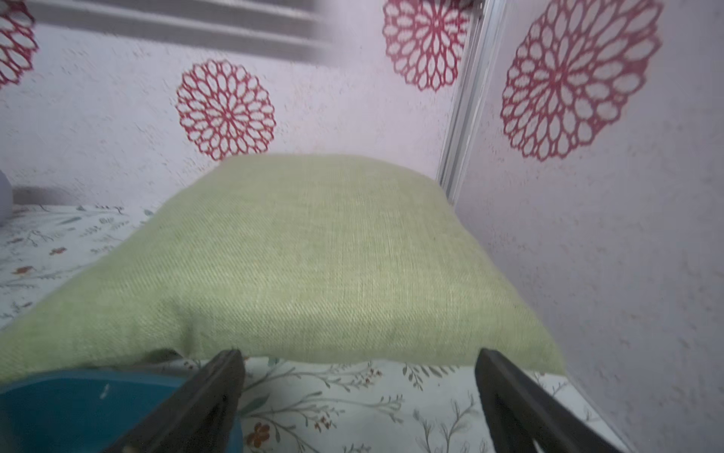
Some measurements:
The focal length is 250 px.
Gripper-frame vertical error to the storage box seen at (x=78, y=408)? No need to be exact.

down by 8cm

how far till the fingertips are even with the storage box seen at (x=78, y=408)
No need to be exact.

around 3cm

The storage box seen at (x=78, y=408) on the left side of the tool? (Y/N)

Y

